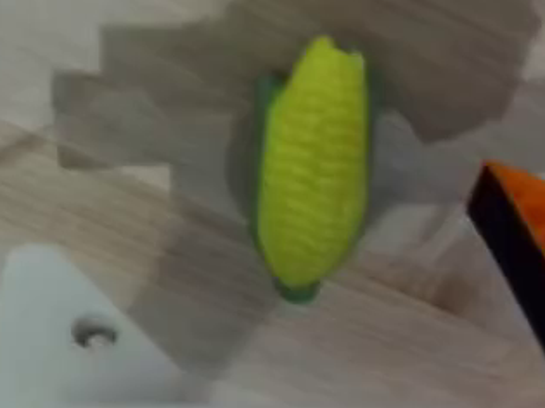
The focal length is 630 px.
Q: How far from the camera would you say the spot at pixel (x=230, y=289) is in cm? Reply in plain English.
A: Its depth is about 24.3 cm.
Q: How far from the camera would you say the spot at pixel (x=80, y=97) is in cm? Reply in plain English.
A: Its depth is about 19.0 cm.
Q: How far from the camera would you say the spot at pixel (x=54, y=7) is in cm? Reply in plain English.
A: Its depth is about 17.4 cm.
Q: How far from the camera would you say the vegetable at (x=314, y=159) is in cm? Reply in plain English.
A: Its depth is about 17.3 cm.
Q: How far from the camera would you say the spot at pixel (x=256, y=370) is in cm? Reply in plain English.
A: Its depth is about 27.1 cm.
Q: How far from the camera would you say the spot at pixel (x=464, y=362) is in cm? Reply in plain English.
A: Its depth is about 28.2 cm.
